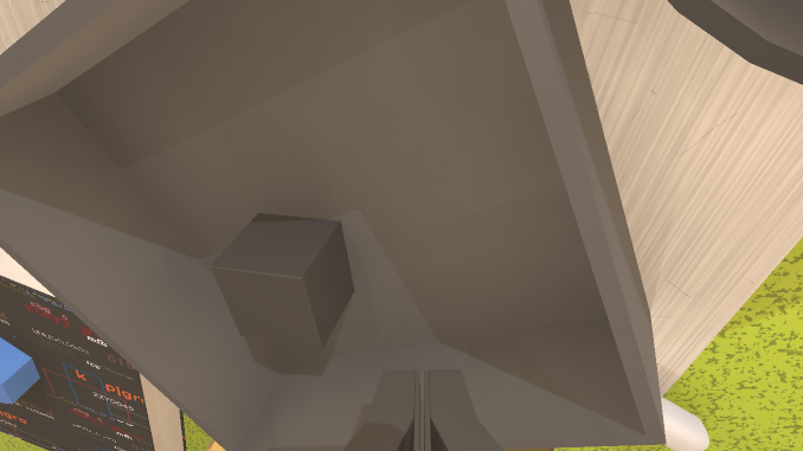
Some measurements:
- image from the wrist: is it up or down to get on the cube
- Go up.
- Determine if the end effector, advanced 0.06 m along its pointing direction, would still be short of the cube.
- no
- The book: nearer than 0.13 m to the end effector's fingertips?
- no
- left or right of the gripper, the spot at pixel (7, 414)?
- My answer: left.
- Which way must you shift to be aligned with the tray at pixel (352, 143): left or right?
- My answer: left.
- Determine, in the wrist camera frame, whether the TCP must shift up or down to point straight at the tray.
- Move up in the image.
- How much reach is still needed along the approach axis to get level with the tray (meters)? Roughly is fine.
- That'd be 0.04 m.
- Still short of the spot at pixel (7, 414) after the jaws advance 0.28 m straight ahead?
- no
